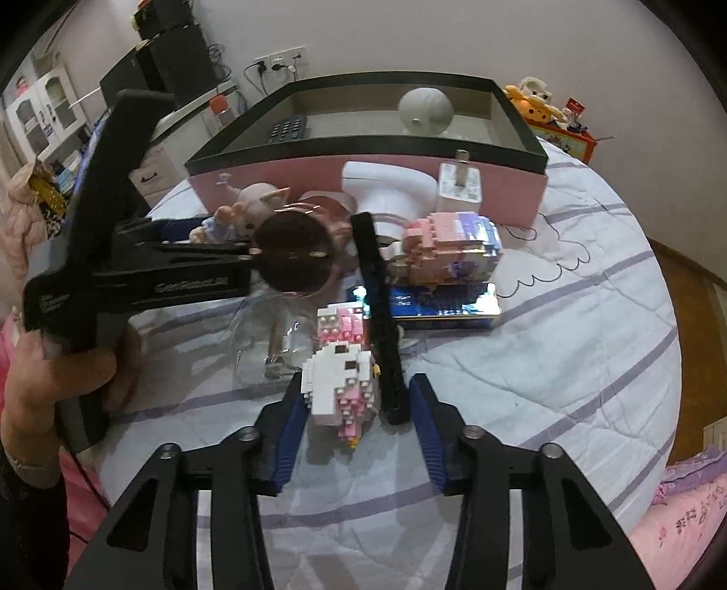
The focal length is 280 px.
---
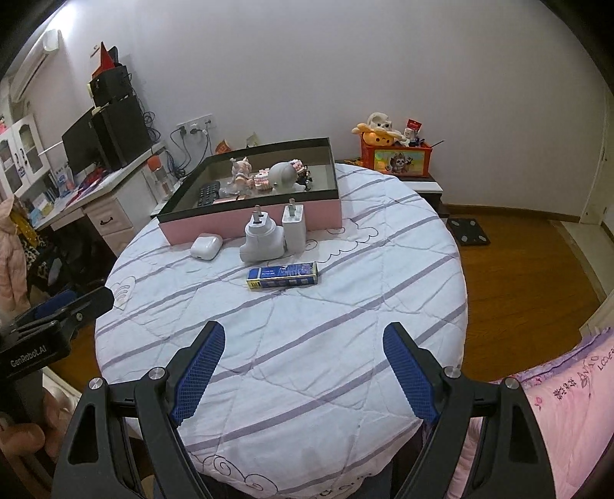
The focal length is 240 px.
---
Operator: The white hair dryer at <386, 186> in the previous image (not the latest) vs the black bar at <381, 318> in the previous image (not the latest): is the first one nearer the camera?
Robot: No.
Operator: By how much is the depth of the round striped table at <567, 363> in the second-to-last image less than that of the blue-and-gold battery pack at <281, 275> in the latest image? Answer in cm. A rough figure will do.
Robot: 14 cm.
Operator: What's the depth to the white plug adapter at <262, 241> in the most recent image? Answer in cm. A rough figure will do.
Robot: Around 28 cm.
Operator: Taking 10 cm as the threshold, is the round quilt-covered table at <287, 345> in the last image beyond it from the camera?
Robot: Yes.
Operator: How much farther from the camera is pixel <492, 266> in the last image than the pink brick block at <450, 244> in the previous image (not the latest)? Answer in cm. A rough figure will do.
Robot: 94 cm.
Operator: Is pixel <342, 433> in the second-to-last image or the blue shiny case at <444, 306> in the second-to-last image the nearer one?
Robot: Pixel <342, 433> in the second-to-last image.
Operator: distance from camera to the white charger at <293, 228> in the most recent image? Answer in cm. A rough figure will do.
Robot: Around 28 cm.
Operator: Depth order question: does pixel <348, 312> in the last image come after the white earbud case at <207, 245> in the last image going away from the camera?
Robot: No.
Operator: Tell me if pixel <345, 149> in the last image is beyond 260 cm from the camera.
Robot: No.
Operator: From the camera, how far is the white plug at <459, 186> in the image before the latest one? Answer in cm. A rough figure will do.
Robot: Around 13 cm.
